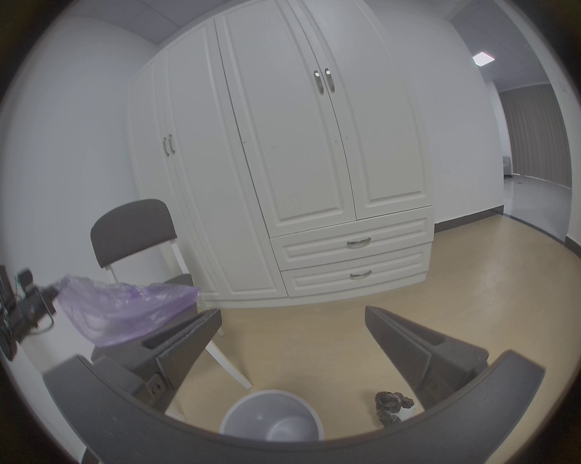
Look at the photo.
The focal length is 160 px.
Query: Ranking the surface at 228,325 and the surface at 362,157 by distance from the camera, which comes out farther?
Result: the surface at 228,325
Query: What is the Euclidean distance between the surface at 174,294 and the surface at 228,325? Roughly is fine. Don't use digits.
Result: sixty-one centimetres
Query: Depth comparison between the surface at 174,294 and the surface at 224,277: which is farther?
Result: the surface at 224,277
